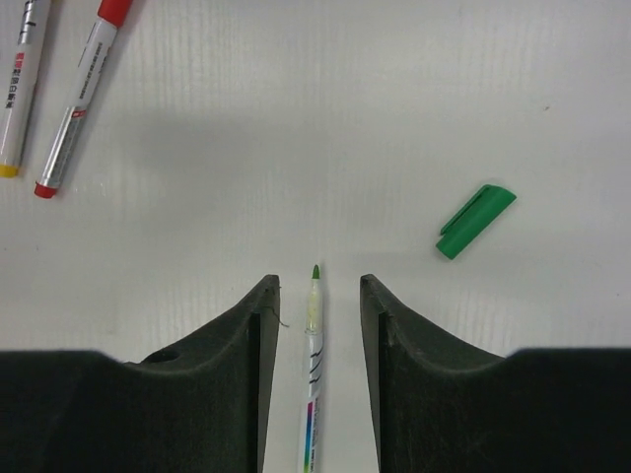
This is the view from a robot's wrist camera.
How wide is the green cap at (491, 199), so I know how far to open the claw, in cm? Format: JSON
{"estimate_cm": 1.4}

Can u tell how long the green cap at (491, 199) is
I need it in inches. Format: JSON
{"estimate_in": 1.6}

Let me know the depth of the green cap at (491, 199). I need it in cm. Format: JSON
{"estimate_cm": 17.9}

